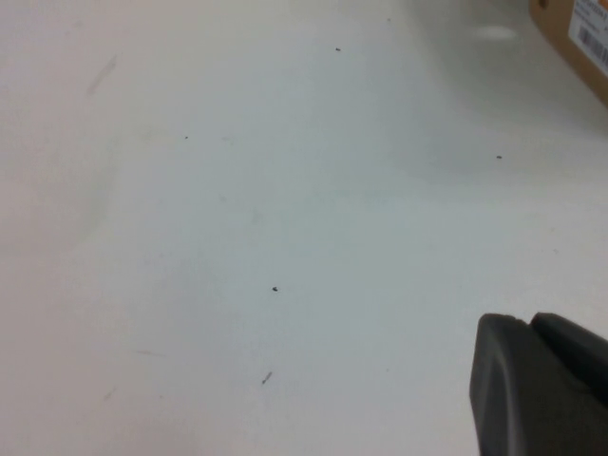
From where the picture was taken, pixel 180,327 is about 270 millimeters away.
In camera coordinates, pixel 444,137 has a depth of 372 millimeters.
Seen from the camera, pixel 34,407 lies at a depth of 244 millimeters.
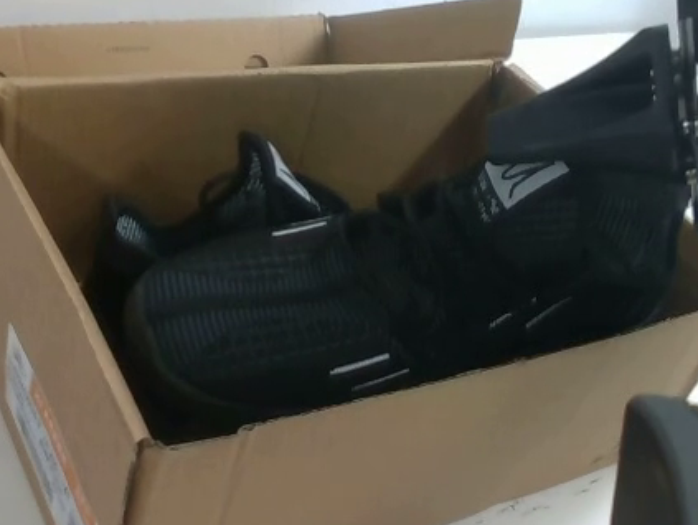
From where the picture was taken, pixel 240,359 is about 410 millimeters away.
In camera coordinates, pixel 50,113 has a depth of 465 millimeters.
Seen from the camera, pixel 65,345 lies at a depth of 358 millimeters.
